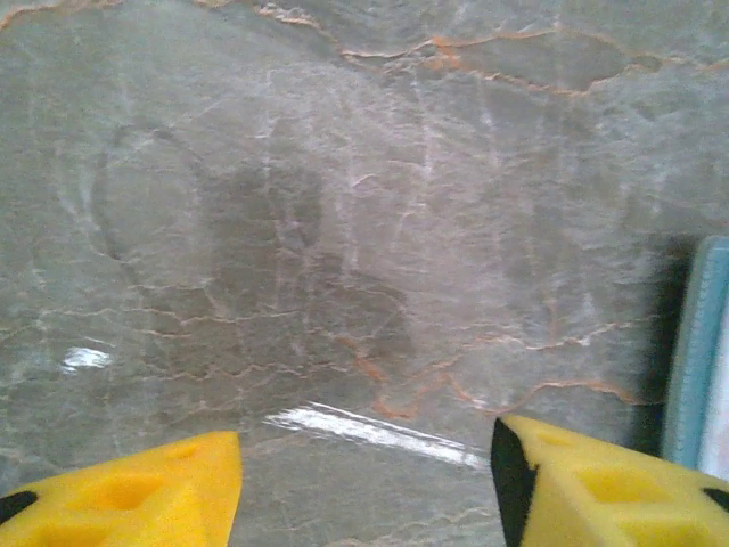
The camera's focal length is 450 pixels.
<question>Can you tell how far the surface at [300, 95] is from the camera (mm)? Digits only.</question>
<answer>115</answer>
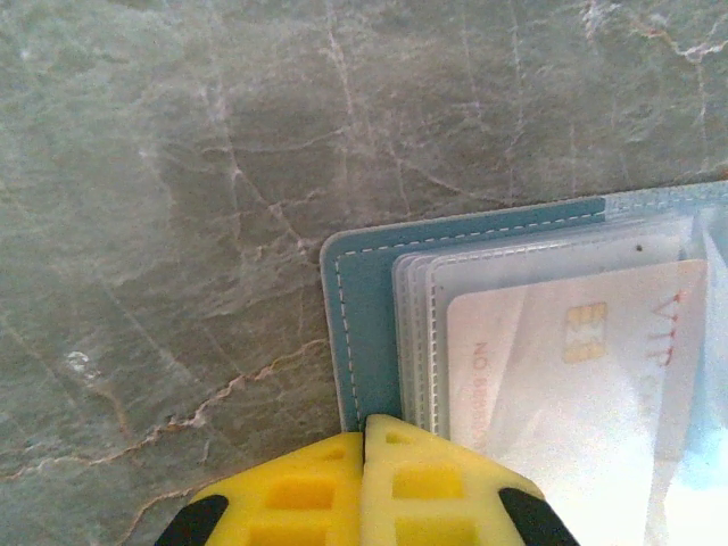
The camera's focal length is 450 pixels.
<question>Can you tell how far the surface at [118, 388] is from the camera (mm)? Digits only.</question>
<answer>81</answer>
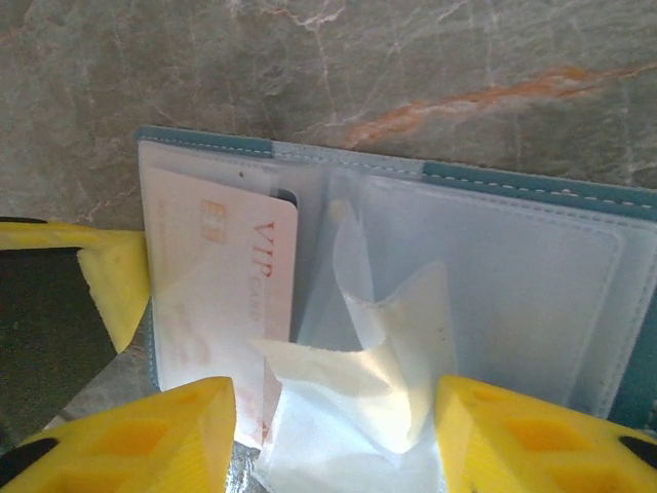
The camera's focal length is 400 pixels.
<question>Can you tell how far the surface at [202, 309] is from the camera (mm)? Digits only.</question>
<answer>130</answer>
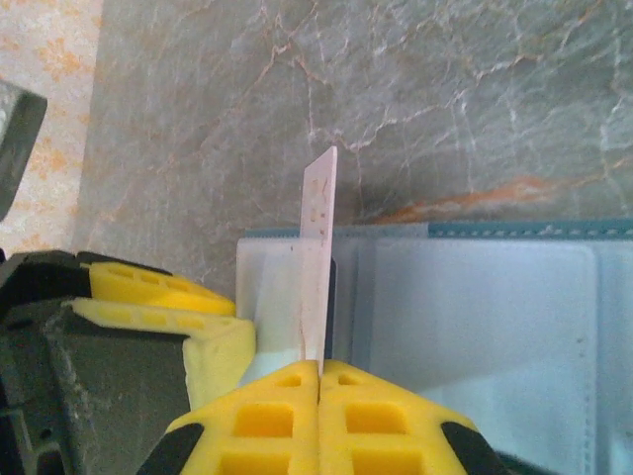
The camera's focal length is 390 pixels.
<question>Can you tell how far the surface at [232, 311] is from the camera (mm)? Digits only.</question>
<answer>171</answer>
